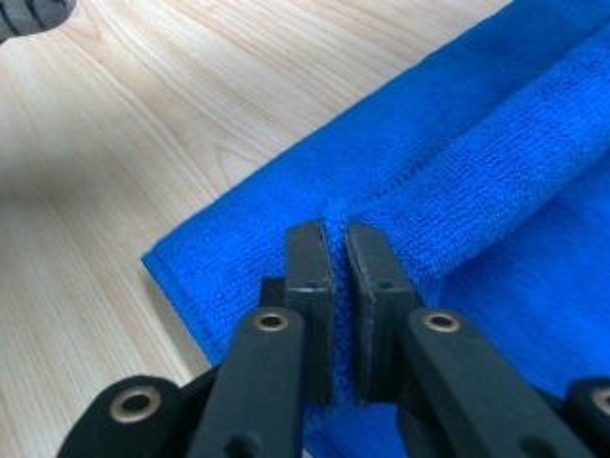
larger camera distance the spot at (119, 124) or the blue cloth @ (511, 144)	The spot at (119, 124)
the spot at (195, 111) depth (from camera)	8.4 inches
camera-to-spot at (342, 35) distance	9.5 inches
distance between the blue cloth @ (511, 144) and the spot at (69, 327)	6.5 inches
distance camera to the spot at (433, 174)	5.2 inches
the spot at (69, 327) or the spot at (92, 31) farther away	The spot at (92, 31)
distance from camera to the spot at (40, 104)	9.0 inches
